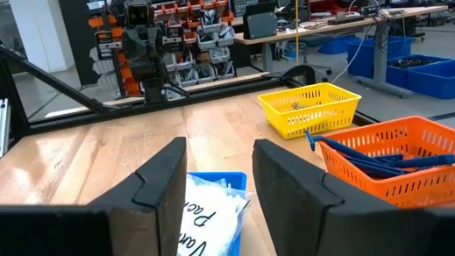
Measured against the claw, the orange tray near <410, 136> lies right.
Measured against the claw, the yellow tray near <315, 108> lies right.
Only counting the approach direction, the yellow tray near <315, 108> is forward of the fingertip plane by 34.6 cm.
The approach depth from the fingertips to the orange tray near <410, 136> is about 24.7 cm.
